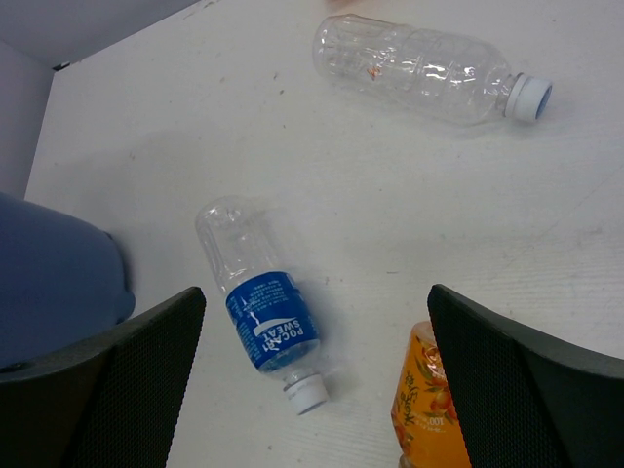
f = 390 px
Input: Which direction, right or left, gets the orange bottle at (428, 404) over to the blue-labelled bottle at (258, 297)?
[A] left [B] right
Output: [A]
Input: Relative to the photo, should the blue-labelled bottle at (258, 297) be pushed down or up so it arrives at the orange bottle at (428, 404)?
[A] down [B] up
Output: [A]
